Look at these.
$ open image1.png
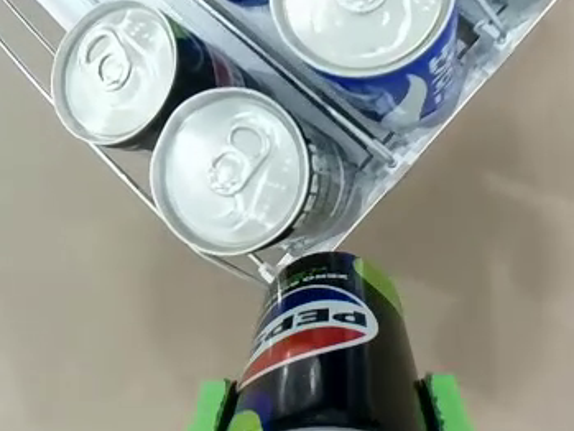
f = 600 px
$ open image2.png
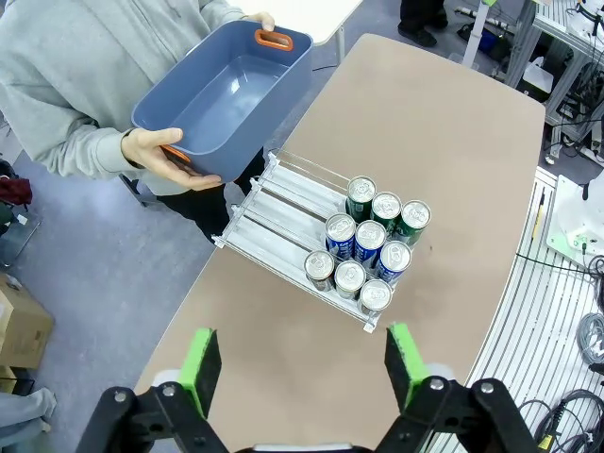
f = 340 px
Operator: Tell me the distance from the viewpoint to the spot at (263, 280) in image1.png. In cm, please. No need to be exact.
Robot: It's 31 cm away.
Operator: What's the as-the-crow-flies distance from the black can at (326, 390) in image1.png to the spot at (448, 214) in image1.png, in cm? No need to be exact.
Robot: Approximately 19 cm.
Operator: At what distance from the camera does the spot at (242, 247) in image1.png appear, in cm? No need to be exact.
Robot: About 18 cm from the camera.
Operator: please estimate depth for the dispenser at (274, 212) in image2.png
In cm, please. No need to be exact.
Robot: It's 74 cm away.
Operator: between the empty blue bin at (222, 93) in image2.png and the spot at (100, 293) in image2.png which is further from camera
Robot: The spot at (100, 293) in image2.png, I'd say.
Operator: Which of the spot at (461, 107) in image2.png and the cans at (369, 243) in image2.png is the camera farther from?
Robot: The spot at (461, 107) in image2.png, I'd say.
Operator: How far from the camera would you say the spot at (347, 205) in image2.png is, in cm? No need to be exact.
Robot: 65 cm or so.
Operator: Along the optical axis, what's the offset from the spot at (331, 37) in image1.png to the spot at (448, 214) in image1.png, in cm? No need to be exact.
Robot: Depth difference is 13 cm.
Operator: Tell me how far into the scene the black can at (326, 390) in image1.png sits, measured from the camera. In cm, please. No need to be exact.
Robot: About 12 cm.
